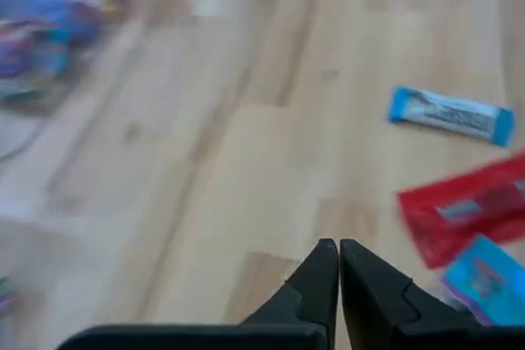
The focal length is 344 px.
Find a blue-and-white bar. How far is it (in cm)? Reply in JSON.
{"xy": [451, 113], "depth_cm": 26.3}
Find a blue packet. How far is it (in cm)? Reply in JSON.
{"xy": [510, 296], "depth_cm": 20.0}
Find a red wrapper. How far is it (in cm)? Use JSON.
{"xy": [489, 206], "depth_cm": 22.7}
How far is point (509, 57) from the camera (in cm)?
29.9
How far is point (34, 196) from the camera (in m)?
0.268
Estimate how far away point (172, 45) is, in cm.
34.2
